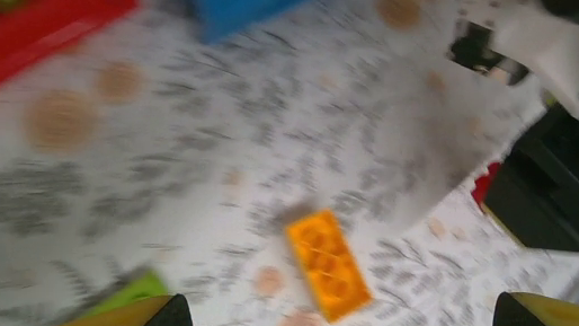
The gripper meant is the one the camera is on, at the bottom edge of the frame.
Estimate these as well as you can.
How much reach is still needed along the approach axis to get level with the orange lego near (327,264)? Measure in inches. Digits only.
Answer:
5.7
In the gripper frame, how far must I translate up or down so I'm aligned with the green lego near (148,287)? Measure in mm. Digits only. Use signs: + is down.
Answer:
105
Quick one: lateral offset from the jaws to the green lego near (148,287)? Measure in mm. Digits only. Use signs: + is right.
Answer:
-108
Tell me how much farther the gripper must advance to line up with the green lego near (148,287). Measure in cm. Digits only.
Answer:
12.1
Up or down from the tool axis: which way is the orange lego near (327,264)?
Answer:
down
